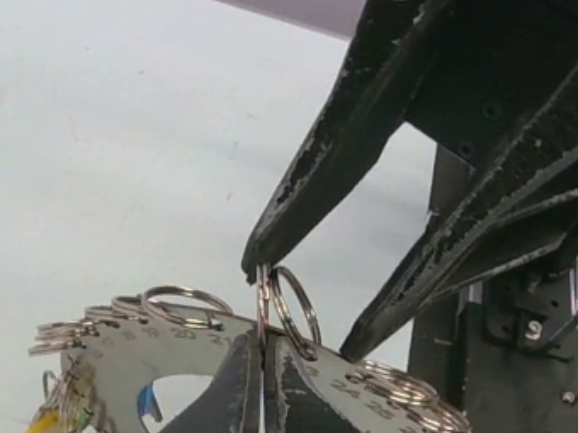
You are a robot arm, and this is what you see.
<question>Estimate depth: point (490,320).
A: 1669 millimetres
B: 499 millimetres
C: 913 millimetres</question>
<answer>B</answer>
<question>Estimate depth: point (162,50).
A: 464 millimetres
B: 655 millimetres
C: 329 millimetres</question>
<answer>B</answer>
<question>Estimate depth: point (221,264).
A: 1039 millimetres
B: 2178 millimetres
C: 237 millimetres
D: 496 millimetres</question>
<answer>D</answer>
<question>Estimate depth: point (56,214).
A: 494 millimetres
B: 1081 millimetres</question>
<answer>A</answer>
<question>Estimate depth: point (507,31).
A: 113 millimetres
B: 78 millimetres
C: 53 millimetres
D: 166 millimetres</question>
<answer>D</answer>
